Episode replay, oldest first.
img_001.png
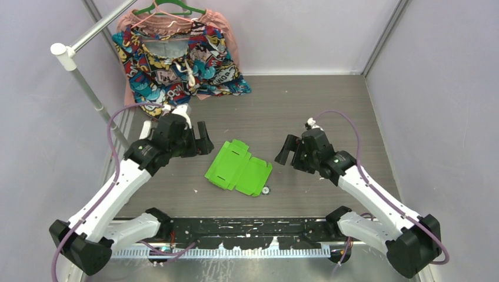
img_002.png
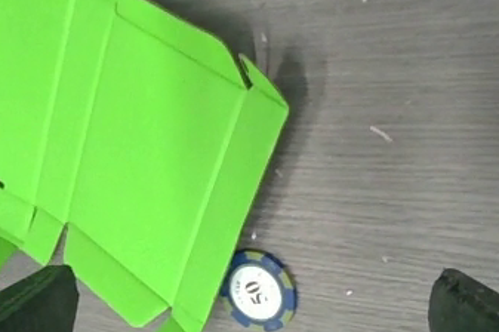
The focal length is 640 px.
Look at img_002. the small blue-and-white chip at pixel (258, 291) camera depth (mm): 293
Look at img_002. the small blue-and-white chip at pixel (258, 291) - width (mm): 37
